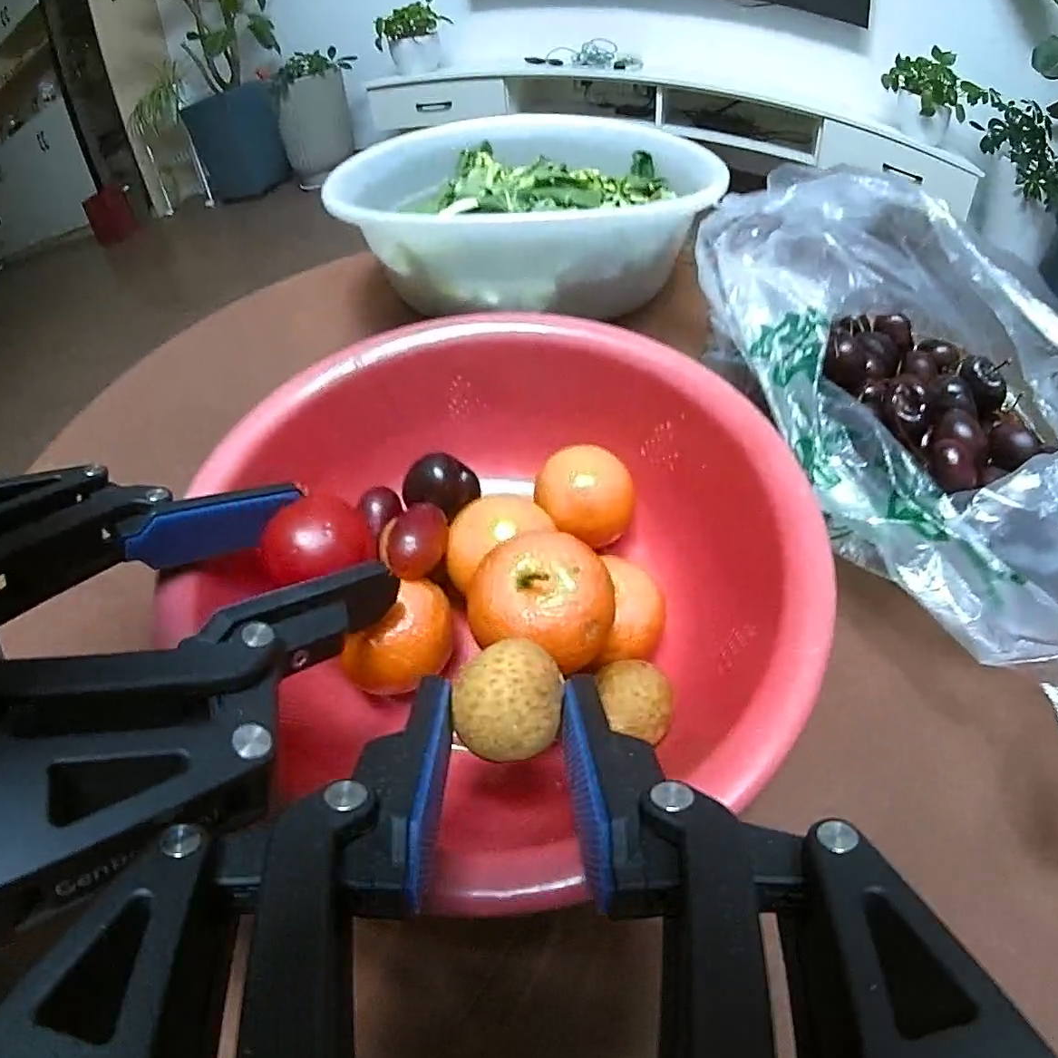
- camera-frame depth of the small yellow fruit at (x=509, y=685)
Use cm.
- 11.2 centimetres.
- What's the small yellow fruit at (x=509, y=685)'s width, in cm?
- 2.3 centimetres.
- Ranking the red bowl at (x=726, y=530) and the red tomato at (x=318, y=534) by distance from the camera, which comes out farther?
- The red bowl.
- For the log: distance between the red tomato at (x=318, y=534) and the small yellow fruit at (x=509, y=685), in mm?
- 68 millimetres.
